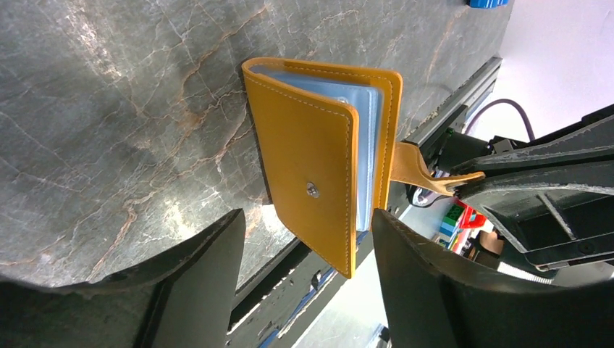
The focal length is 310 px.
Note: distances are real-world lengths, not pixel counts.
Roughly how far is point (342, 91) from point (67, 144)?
10.8cm

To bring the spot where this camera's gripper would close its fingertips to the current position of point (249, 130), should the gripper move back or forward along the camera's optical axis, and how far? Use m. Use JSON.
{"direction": "forward", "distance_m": 0.028}

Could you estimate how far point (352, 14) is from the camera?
0.682ft

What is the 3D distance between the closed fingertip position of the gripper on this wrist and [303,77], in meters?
0.07

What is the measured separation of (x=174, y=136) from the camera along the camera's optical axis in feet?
0.47

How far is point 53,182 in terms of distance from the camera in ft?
0.37

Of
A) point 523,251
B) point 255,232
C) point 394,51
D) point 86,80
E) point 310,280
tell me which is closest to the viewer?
point 86,80

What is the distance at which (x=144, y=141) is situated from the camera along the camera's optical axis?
0.13m

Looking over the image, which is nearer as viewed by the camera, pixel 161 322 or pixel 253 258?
pixel 161 322

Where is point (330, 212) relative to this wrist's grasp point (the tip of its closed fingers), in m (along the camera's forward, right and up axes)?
(0.002, 0.011, 0.001)

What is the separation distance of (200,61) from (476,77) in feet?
1.79

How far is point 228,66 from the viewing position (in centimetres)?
15.1

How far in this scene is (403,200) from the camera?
45.4 centimetres

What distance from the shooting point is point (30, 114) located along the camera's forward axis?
3.96 inches

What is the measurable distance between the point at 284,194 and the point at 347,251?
0.05 meters

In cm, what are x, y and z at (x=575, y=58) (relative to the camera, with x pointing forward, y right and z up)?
(55.5, 47.1, 20.9)

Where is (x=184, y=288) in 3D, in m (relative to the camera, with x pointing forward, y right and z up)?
(0.076, -0.031, -0.027)

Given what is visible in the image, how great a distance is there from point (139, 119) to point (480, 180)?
141mm

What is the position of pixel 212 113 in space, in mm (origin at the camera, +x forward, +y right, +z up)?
(154, -49, 31)

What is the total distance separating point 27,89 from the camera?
9.8 cm

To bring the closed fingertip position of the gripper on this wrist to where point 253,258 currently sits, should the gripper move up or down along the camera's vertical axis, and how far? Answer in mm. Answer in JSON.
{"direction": "down", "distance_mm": 42}

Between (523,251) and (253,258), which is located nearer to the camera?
(523,251)

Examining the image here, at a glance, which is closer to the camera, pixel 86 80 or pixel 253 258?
pixel 86 80

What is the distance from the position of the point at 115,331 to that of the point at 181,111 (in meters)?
0.11

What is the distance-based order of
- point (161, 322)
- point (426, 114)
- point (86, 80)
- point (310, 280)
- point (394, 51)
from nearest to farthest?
point (161, 322) < point (86, 80) < point (394, 51) < point (310, 280) < point (426, 114)

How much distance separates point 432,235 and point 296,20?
2.354ft

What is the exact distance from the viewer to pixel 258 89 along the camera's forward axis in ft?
0.48
